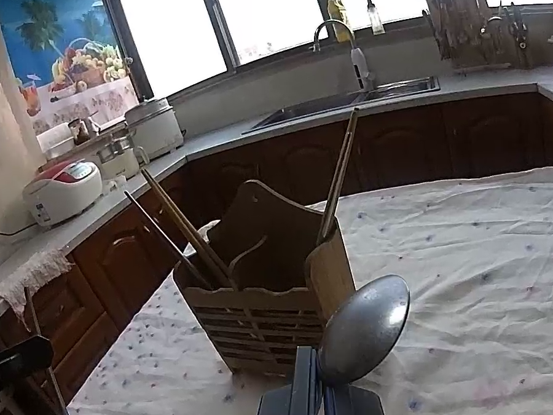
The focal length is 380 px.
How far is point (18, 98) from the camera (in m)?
1.222
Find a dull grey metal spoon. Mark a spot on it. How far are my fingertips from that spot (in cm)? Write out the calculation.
Where the fingertips would meet: pixel (316, 362), depth ≈ 12.9 cm
Dull grey metal spoon: pixel (362, 332), depth ≈ 10.4 cm
Ahead = object depth - fingertip depth = 10.4 - 12.9 = -2.5 cm
Right of the fingertips ≈ 1.2 cm
Down from the fingertips ≈ -1.6 cm
Total distance = √(ahead² + right² + down²) = √((-2.5)² + 1.2² + (-1.6)²) = 3.2 cm
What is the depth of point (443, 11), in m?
1.250
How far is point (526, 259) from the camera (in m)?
0.394
